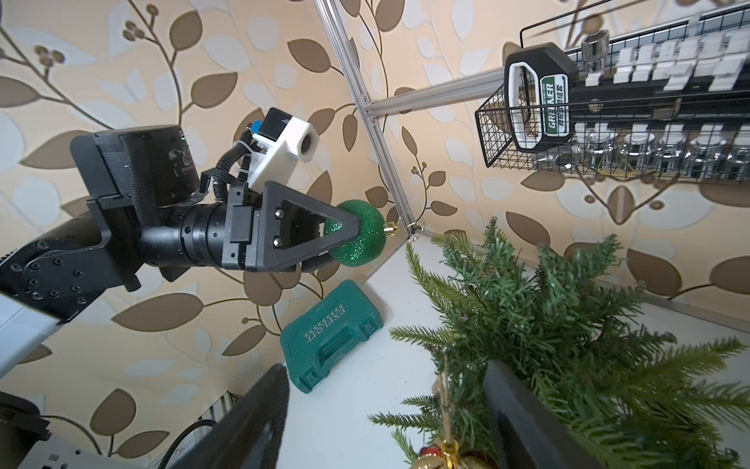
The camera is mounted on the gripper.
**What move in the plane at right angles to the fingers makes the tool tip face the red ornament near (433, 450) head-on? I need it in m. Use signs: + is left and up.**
-0.036, -0.125

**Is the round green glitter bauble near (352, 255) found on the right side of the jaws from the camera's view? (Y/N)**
N

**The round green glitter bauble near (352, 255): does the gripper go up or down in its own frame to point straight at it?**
down

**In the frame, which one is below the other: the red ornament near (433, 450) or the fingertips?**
the red ornament near (433, 450)

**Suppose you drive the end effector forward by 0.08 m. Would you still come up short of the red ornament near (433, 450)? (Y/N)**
N

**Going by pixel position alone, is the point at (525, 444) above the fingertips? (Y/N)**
N

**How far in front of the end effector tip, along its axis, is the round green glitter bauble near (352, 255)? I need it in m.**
0.124

